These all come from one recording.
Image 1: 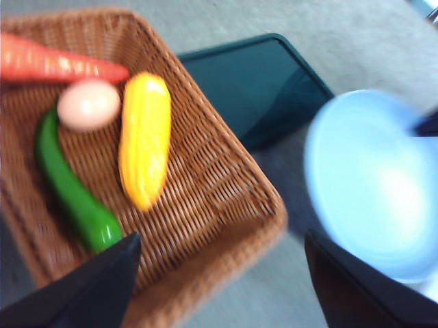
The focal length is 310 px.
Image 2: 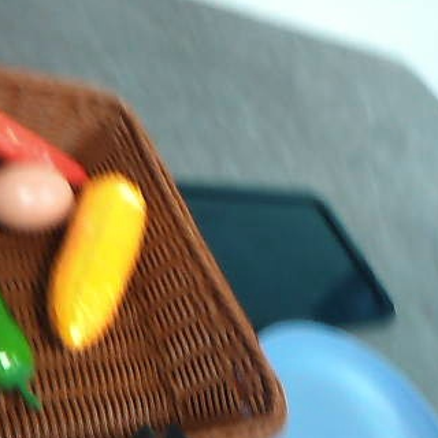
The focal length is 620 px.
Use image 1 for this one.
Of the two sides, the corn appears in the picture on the left.
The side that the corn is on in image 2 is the left.
